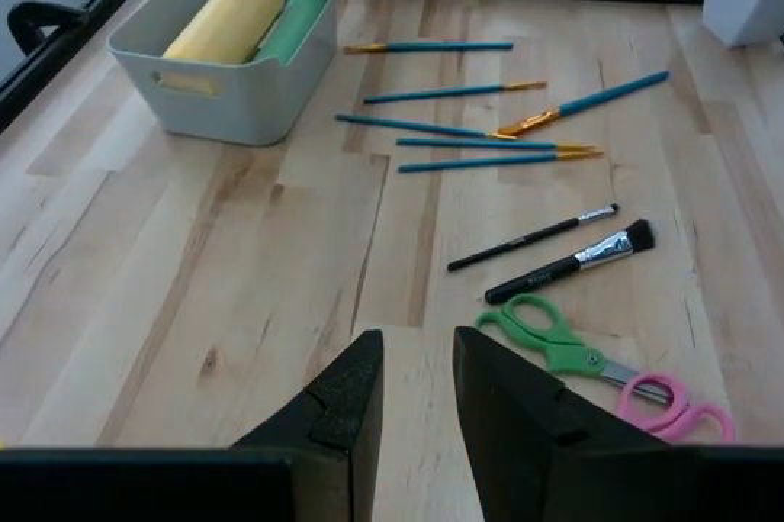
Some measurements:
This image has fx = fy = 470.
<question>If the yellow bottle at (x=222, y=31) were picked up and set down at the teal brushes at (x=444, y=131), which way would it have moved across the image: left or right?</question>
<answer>Right</answer>
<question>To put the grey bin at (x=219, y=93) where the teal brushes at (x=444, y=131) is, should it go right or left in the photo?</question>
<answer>Right</answer>
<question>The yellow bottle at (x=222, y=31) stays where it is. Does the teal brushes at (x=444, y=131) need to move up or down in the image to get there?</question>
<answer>Up</answer>
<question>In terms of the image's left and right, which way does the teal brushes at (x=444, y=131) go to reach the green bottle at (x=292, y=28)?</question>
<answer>Left</answer>
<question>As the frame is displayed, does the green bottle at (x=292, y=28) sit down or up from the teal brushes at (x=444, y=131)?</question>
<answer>Up</answer>
